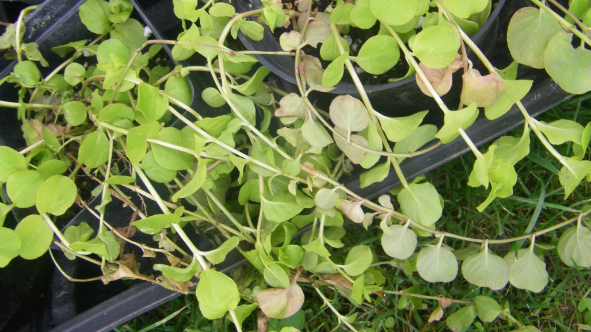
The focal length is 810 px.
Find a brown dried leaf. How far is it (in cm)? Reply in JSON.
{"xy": [124, 270], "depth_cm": 43.7}
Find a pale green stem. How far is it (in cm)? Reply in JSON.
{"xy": [169, 213], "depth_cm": 40.5}
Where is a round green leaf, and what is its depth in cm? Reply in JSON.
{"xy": [572, 65], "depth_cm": 37.8}
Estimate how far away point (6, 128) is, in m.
0.49
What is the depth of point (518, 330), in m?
0.51
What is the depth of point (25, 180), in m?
0.40
